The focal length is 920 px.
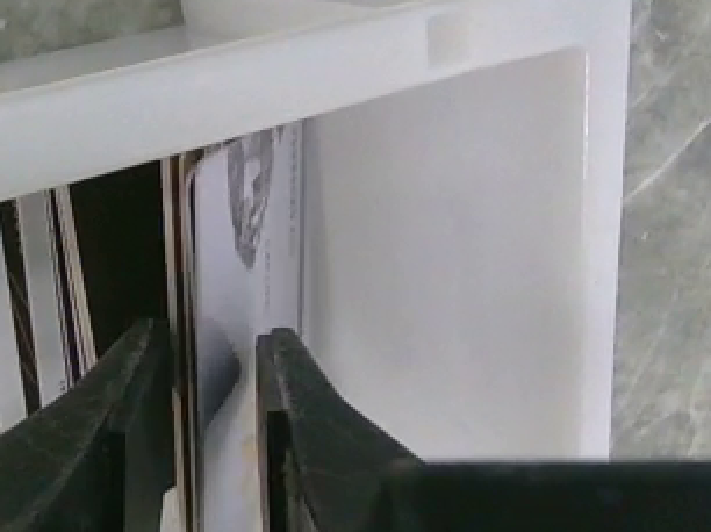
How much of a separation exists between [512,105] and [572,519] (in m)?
0.124

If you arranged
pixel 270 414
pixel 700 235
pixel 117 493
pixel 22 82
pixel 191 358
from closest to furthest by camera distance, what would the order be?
pixel 117 493 → pixel 270 414 → pixel 191 358 → pixel 22 82 → pixel 700 235

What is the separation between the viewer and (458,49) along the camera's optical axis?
0.124 metres

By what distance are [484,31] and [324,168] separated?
0.077 m

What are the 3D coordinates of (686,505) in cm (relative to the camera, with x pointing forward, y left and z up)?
(3.5, -1.2, -0.9)

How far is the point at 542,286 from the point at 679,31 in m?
0.141

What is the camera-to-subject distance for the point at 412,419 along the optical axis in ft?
0.650

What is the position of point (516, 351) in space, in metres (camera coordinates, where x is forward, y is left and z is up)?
(0.170, -0.029, -0.015)

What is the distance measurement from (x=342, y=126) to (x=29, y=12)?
66 millimetres

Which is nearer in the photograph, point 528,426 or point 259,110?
point 259,110

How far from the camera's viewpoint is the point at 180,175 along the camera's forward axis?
119mm

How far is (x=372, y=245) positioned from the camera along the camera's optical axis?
19.3 centimetres

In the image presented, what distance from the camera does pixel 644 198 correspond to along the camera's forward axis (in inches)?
11.14

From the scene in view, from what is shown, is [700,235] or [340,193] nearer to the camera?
[340,193]

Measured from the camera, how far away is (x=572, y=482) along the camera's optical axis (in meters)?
0.035

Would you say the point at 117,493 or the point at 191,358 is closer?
the point at 117,493

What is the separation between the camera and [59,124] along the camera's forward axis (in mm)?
97

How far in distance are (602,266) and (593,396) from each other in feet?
0.081

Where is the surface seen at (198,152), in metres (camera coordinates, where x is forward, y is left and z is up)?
(0.119, 0.021, 0.015)

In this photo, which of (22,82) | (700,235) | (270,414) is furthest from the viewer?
(700,235)

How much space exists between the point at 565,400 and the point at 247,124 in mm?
85

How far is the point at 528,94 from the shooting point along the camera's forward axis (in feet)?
0.487

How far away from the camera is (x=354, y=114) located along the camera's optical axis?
185 millimetres
